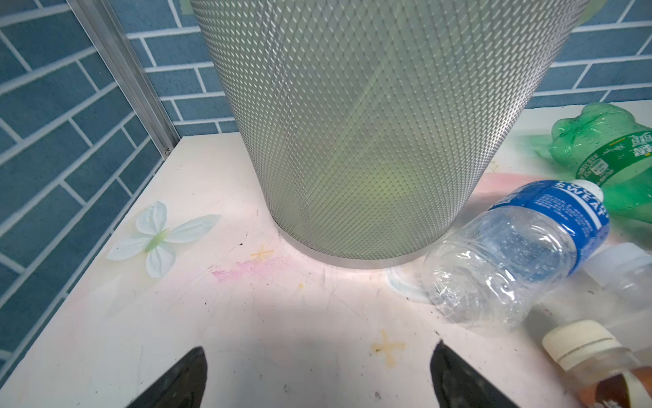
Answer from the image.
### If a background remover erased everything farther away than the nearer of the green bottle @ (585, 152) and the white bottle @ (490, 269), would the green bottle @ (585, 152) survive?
no

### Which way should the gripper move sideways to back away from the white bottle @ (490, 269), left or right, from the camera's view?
left

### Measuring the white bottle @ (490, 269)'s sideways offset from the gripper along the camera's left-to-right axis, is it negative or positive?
positive

